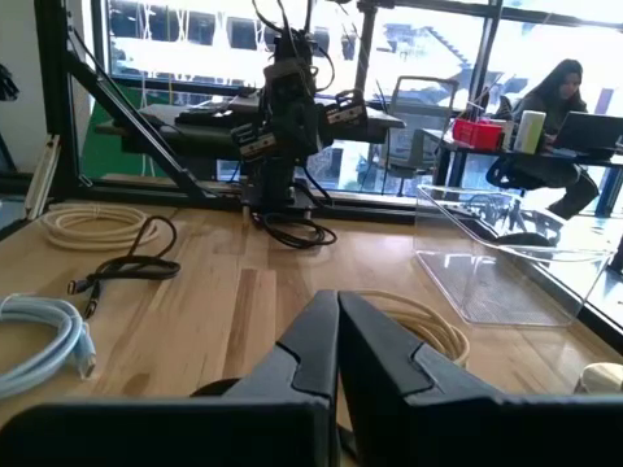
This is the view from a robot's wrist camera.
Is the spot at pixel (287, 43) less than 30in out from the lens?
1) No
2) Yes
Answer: 2
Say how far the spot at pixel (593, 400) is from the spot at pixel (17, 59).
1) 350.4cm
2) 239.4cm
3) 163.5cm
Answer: 1
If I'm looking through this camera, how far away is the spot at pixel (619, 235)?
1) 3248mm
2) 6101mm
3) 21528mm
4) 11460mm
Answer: 1
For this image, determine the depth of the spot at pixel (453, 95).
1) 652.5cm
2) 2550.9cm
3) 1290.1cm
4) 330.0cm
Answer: 4
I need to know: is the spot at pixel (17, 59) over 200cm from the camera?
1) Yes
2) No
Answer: 1
